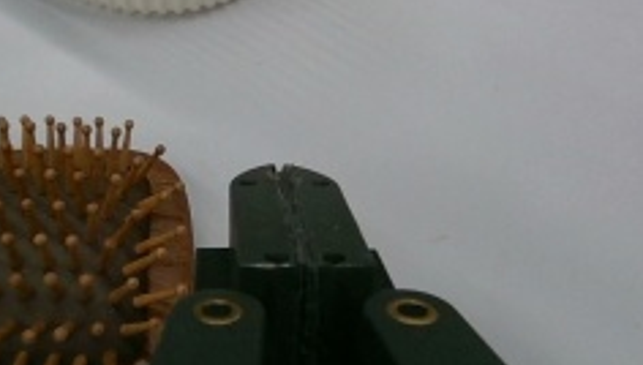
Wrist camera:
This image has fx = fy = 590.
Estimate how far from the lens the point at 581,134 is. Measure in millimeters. Around 242 millimeters.
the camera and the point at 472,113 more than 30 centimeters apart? no
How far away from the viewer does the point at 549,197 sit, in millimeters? It's roughly 219 millimeters from the lens.
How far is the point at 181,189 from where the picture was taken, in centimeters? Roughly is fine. Roughly 18 centimeters from the viewpoint.
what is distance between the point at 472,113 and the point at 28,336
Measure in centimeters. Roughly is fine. It comes to 18 centimeters.
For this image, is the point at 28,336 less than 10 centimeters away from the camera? no
